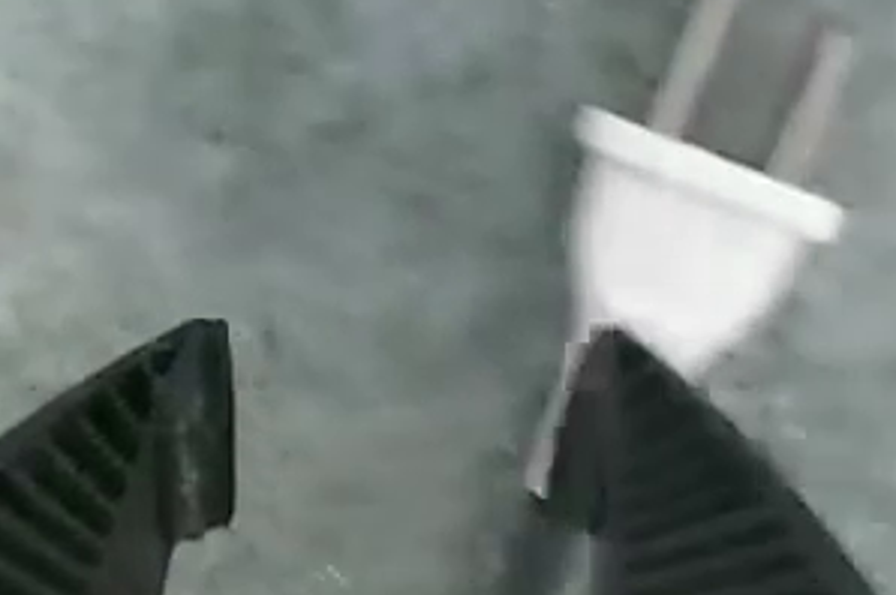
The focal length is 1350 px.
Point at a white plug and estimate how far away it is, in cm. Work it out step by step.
Location: (690, 238)
Endpoints: (570, 231), (800, 264)
Span in the image = sqrt((800 - 570)^2 + (264 - 231)^2) = 232 px
True span: about 2.3 cm
Distance from the camera = focal length * true span / span in the image = 1350 * 2.3 / 232 = 13.4 cm
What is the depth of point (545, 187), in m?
0.145
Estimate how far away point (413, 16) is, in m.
0.141
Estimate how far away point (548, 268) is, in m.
0.146
